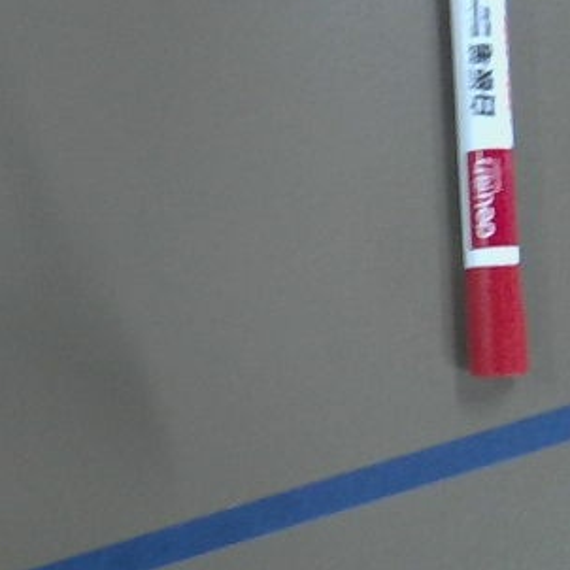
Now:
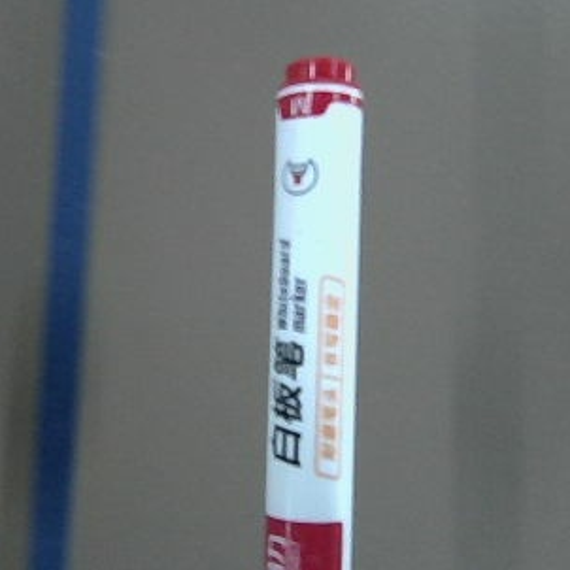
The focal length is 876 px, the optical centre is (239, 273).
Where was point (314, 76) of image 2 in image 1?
moved
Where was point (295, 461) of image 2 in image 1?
moved
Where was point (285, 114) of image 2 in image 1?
moved
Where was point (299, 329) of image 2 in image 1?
moved
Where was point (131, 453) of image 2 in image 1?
out of view
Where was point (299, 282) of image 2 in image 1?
moved
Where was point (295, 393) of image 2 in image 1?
moved
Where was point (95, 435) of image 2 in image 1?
out of view
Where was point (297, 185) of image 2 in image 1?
moved
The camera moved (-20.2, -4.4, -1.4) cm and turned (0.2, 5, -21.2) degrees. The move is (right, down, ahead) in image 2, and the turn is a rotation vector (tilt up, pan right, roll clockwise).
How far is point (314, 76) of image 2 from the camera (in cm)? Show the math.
In image 1: it moved, so can't triangulate
Estimated depth ≈ 12.8 cm
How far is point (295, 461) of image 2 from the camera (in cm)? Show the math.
In image 1: it moved, so can't triangulate
Estimated depth ≈ 12.9 cm
